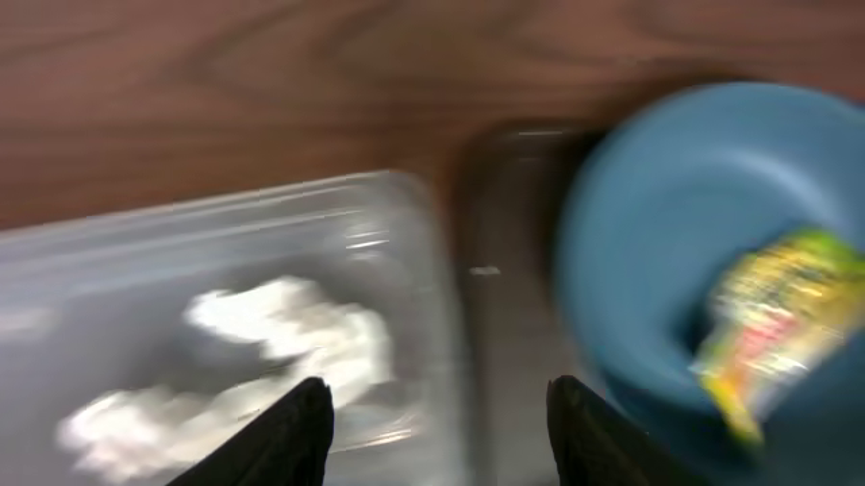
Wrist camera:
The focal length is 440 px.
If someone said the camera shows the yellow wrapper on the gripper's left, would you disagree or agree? disagree
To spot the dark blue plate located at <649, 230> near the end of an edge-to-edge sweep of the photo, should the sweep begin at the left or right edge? left
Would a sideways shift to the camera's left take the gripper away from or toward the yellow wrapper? away from
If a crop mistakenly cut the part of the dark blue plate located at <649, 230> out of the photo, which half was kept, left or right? left
